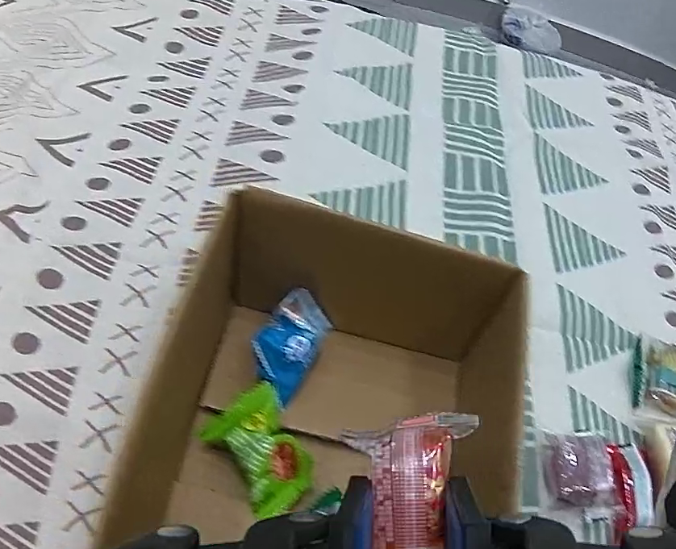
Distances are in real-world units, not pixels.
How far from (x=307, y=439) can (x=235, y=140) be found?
0.812ft

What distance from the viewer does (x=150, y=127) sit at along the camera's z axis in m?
0.459

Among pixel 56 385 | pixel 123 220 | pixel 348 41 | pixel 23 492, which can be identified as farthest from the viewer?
pixel 348 41

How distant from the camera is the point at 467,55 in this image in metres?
0.579

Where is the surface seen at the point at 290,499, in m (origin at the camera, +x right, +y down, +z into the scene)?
(-0.026, 0.111, 0.285)

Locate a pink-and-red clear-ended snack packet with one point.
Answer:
(411, 503)

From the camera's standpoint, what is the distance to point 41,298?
13.63 inches

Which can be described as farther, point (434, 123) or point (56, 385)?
point (434, 123)

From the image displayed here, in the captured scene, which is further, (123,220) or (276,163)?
(276,163)

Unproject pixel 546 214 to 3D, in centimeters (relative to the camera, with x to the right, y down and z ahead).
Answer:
(16.5, -5.0, 46.1)

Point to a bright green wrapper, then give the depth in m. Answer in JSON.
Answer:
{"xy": [258, 455], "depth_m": 0.282}

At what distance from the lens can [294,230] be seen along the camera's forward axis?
303 millimetres

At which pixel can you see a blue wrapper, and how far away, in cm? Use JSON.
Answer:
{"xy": [290, 342], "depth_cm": 31.5}

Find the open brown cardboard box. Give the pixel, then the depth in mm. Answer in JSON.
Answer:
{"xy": [371, 261], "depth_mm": 309}

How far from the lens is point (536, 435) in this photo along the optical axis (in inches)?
13.48

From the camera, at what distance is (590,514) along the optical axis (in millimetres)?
309

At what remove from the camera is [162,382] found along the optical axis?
0.237 meters

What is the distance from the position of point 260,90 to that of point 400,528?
17.24 inches

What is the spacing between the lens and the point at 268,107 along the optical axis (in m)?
0.486

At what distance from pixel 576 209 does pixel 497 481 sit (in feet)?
1.000

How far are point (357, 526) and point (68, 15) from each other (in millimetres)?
601
